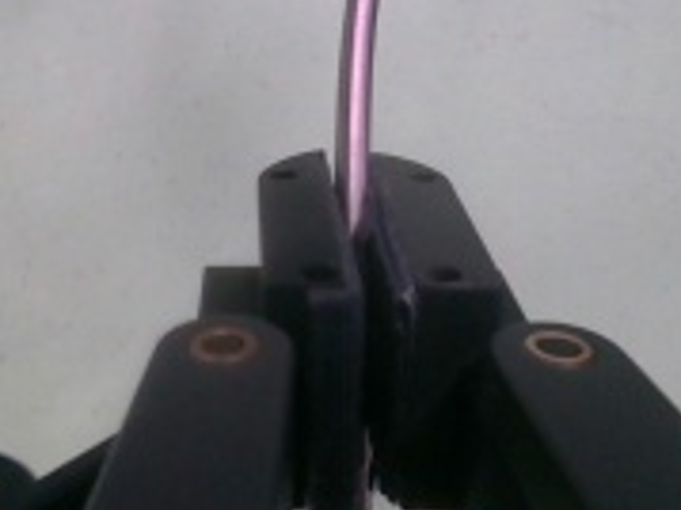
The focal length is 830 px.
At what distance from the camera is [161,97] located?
14.8 cm

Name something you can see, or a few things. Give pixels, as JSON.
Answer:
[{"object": "curved handle", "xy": [359, 36]}]

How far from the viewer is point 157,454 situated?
0.064 m

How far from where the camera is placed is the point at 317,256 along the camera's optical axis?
90 mm

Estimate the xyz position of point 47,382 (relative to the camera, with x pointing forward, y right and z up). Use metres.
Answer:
(0.133, -0.049, -0.021)

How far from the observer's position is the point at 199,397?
71 mm

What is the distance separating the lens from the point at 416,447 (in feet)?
0.286

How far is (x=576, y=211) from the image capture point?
0.165m

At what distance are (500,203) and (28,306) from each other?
8.8 centimetres

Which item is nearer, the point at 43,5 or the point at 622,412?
the point at 622,412

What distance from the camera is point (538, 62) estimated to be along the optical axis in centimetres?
16.9

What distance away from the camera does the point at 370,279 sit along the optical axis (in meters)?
0.095

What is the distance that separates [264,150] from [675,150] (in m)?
0.085

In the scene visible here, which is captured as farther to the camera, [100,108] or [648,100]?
[648,100]

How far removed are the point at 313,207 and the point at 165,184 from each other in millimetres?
53

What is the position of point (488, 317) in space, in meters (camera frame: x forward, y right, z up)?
(0.085, 0.015, -0.006)

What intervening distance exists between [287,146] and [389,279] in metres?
0.069

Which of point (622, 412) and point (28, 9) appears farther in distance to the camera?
point (28, 9)
